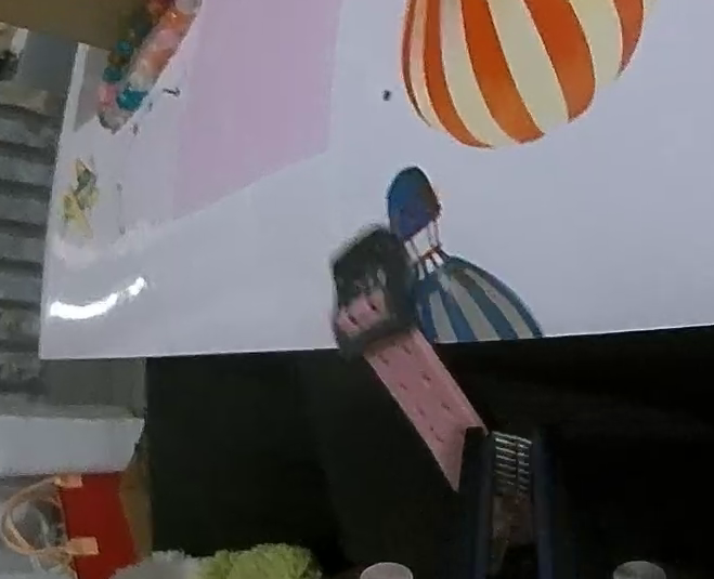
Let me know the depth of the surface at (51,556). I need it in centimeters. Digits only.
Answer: 124
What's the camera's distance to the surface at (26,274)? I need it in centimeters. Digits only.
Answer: 232
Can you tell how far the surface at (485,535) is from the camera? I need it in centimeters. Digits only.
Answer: 9
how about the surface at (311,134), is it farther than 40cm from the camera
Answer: No.
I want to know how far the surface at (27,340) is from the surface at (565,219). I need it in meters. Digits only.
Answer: 2.57
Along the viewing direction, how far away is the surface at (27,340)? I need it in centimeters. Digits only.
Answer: 231
